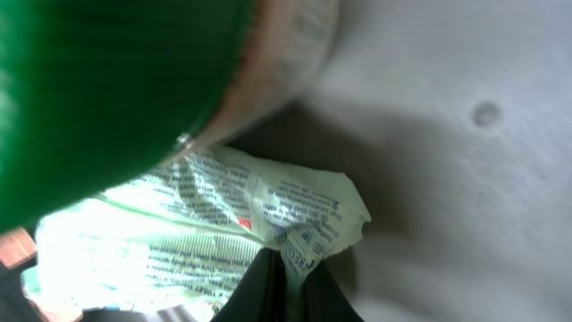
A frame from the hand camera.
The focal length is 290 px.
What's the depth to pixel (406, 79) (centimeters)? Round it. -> 8 cm
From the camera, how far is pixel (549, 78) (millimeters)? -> 75 mm
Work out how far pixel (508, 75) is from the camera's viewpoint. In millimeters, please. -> 77 mm
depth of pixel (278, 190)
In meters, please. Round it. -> 0.09 m
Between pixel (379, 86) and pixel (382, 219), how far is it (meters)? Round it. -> 0.04 m
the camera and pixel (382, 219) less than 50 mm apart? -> no
